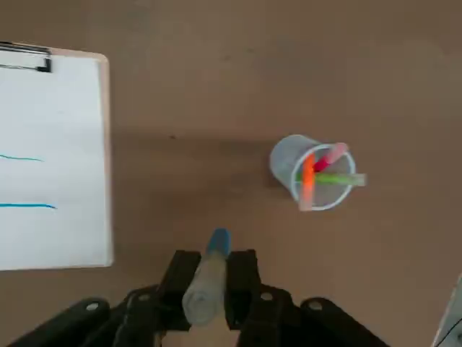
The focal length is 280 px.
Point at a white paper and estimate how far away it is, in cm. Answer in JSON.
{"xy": [50, 144], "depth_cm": 36.4}
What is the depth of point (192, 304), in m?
0.103
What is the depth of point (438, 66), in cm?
44.7
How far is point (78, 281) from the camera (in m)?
0.435
